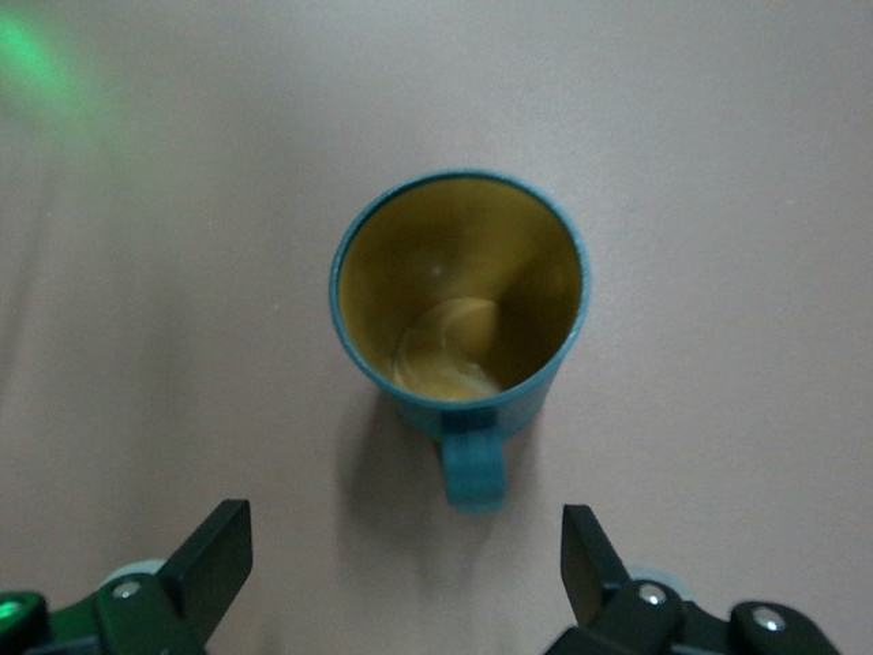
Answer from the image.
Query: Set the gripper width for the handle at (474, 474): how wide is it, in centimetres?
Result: 1.8 cm
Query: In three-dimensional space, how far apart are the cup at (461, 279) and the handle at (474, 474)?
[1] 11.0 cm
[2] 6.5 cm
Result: [1] 11.0 cm
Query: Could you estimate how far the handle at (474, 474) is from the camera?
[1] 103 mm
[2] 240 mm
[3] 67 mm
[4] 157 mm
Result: [4] 157 mm
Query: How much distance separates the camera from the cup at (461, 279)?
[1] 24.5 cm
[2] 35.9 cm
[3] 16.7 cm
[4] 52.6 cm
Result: [1] 24.5 cm
